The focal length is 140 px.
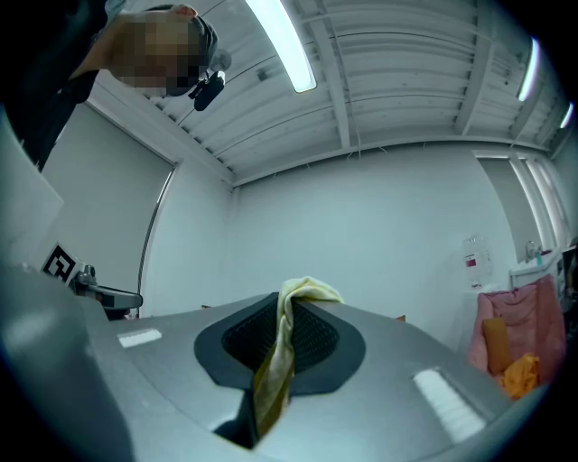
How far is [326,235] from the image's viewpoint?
1460 millimetres

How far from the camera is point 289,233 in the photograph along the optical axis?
1.650 metres

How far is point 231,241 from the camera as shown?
1954 millimetres

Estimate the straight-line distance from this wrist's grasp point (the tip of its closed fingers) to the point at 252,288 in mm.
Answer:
1712

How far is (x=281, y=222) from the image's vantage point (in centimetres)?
174.3

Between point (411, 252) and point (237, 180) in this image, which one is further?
point (237, 180)

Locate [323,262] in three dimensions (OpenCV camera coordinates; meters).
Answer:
(0.368, 0.344, 1.382)

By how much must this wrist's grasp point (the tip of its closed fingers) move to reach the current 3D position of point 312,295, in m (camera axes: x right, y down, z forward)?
(0.026, -0.001, -0.007)

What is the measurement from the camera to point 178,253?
4.290 feet

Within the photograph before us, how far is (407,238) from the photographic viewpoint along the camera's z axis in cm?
110.3

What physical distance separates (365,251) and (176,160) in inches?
103.03

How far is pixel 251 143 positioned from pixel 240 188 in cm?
86.5

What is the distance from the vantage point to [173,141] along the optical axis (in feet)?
4.059

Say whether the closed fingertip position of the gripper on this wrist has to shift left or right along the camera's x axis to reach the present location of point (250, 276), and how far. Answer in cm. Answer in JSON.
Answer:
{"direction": "left", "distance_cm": 48.2}

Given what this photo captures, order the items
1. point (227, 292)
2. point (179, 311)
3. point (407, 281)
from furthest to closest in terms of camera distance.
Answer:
point (227, 292) > point (179, 311) > point (407, 281)

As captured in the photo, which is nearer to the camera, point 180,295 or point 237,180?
point 180,295

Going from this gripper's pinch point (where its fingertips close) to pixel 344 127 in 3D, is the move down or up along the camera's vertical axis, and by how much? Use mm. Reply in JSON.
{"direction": "up", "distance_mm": 1193}

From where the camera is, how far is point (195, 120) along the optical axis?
3.987 ft

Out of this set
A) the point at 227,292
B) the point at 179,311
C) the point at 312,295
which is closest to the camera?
the point at 312,295

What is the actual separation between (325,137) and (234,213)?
1.744m

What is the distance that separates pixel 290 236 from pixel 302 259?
311 mm

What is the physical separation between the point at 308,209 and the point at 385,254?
3.228 feet

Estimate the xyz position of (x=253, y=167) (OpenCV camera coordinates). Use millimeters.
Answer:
(-573, -1007, 2067)

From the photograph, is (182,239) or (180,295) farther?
(182,239)

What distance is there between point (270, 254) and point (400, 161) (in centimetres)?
204.4

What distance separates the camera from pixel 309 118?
1.339m

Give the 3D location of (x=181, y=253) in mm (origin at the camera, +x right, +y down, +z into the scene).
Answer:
(-1252, 278, 1338)
